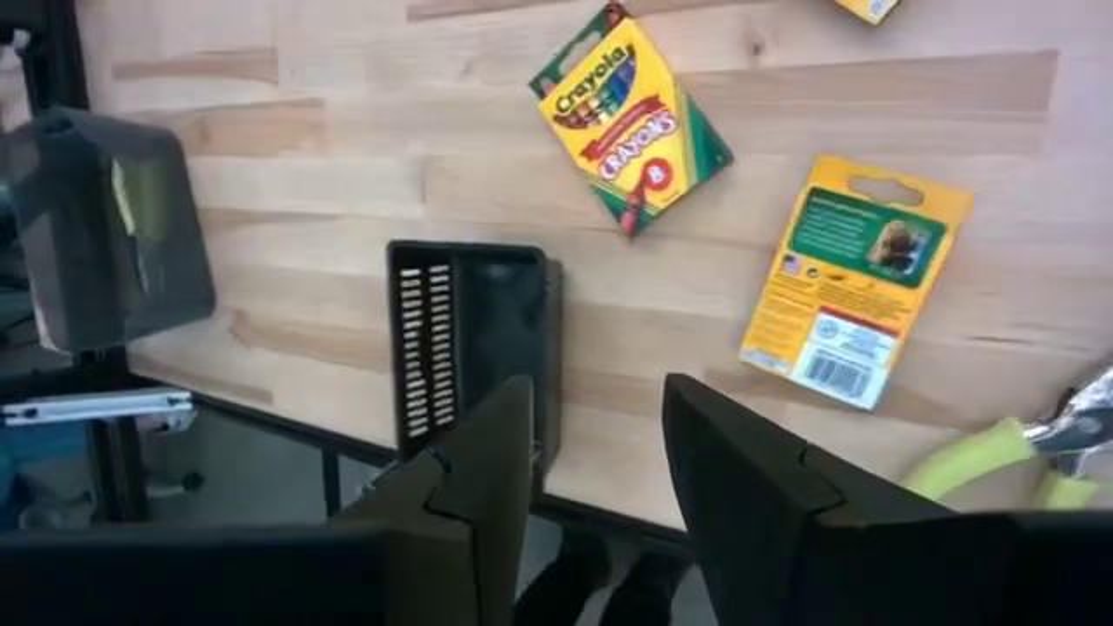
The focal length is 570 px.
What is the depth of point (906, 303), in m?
0.275
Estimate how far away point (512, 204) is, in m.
0.374
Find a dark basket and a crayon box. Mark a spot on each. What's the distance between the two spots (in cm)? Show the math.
Dark basket: pixel (473, 289), depth ≈ 39.9 cm
Crayon box: pixel (647, 148), depth ≈ 31.6 cm
Gap in the image plane ≈ 13.2 cm
Depth gap = 39.9 - 31.6 = 8.3 cm
Distance = √(gap in the image plane² + depth gap²) = √(13.2² + 8.3²) = 15.6 cm
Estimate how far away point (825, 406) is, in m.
0.313
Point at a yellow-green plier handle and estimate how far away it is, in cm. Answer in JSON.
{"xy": [995, 449], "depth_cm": 26.6}
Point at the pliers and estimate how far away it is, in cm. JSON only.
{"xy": [1068, 435], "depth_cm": 25.6}
